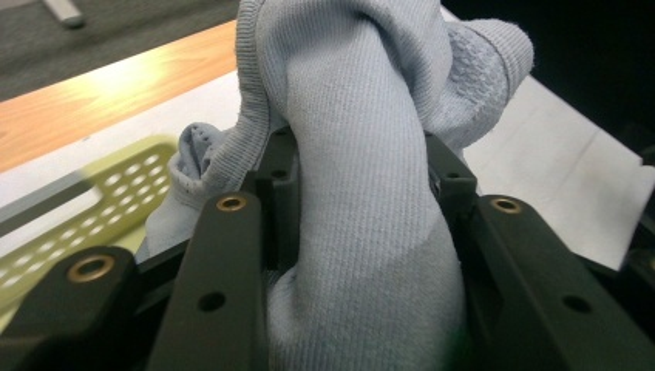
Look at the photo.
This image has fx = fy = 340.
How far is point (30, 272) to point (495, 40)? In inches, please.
roughly 13.4 in
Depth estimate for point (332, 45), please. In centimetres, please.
Maybe 9.8 cm.
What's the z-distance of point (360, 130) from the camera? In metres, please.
It's roughly 0.084 m from the lens.
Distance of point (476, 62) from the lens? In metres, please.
It's about 0.127 m away.
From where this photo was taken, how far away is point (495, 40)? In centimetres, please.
Estimated at 12.8 cm.
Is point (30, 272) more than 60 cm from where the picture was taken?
Nope
